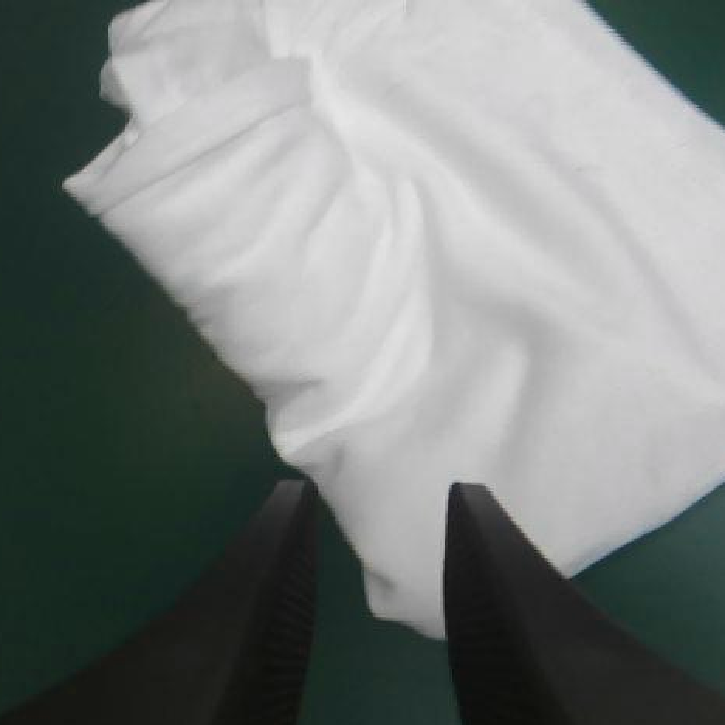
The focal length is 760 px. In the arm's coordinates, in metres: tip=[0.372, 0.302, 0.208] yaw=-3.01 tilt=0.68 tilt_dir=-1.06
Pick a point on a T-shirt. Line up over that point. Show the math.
T-shirt: pixel (498, 279)
Where the gripper would land: (488, 540)
Offset right in the image ≈ 0.005 m
Offset up in the image ≈ 0.085 m
Image right, in the arm's axes = (cos(yaw), sin(yaw)) = (cos(-3.01), sin(-3.01)) = (-0.991, -0.131)
Image up, in the arm's axes = (-sin(yaw), cos(yaw)) = (0.131, -0.991)
Move = offset right * image right + offset up * image up = 0.005 * (-0.991, -0.131) + 0.085 * (0.131, -0.991) = (0.006, -0.085) m
Goal = tip + move = (0.372, 0.302) + (0.006, -0.085) = (0.378, 0.217) m
Length of the move = sqrt(0.006^2 + (-0.085)^2) = 0.085 m
Lined up already (within 0.02 m)? 0.085 >= 0.02, so no
